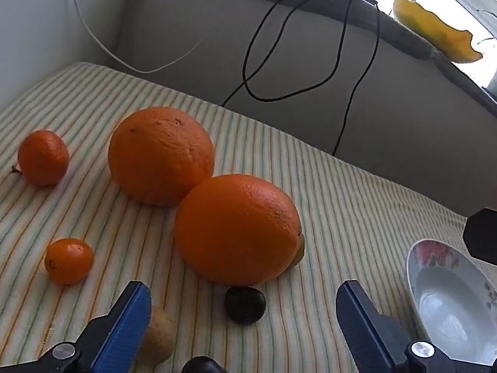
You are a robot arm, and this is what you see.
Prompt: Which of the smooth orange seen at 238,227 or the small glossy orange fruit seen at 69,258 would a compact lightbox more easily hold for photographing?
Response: the small glossy orange fruit

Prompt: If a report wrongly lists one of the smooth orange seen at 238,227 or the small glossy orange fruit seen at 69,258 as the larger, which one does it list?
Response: the small glossy orange fruit

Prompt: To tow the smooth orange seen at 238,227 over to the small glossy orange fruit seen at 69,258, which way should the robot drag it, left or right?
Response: left

